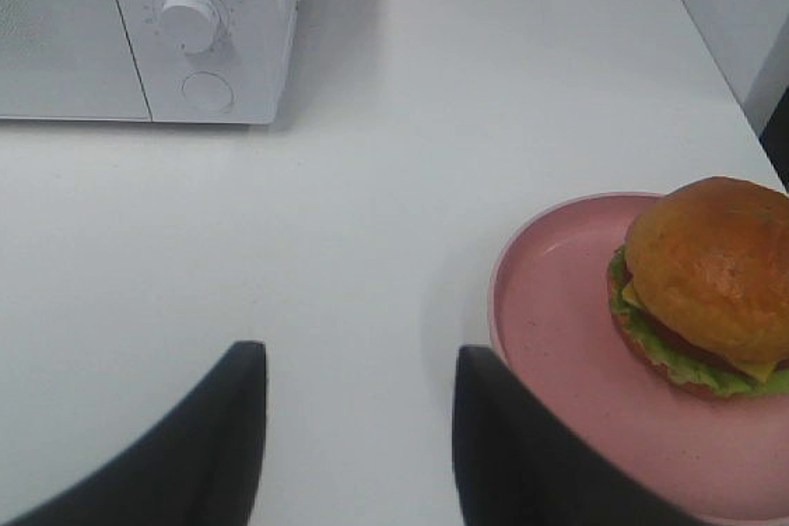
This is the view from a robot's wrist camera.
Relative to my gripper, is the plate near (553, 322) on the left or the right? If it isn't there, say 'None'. right
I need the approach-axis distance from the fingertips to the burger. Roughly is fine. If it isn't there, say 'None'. roughly 199 mm
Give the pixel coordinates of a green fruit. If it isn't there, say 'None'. None
